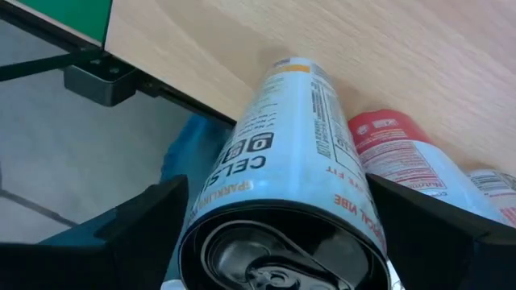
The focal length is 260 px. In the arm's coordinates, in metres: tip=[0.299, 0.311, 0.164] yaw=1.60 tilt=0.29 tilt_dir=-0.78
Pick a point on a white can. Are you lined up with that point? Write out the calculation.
White can: pixel (290, 170)
Going straight down, the gripper lands at: (283, 190)
Error right in the image ≈ 0.003 m
Error up in the image ≈ 0.026 m
Image right, in the arm's axes = (cos(yaw), sin(yaw)) = (cos(1.60), sin(1.60)) = (-0.029, 1.000)
Image up, in the arm's axes = (-sin(yaw), cos(yaw)) = (-1.000, -0.029)
Move = error right * image right + error up * image up = 0.003 * (-0.029, 1.000) + 0.026 * (-1.000, -0.029) = (-0.026, 0.002) m
Target = tip + move = (0.299, 0.311) + (-0.026, 0.002) = (0.273, 0.313) m
Distance to move = sqrt((-0.026)^2 + 0.002^2) = 0.026 m
Lined up (within 0.02 m)? 0.026 >= 0.02, so no
